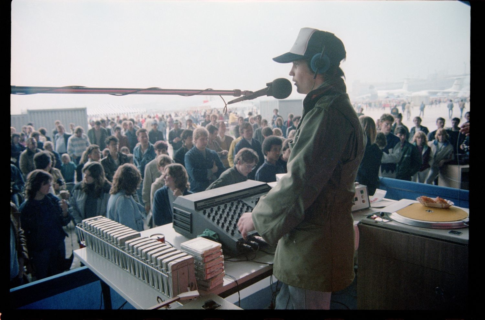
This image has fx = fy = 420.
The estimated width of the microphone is 0.06 m.
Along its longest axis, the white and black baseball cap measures 0.26 m.
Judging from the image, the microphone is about 0.26 m long.
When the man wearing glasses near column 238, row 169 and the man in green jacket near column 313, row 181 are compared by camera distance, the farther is the man wearing glasses.
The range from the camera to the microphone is 1.65 m.
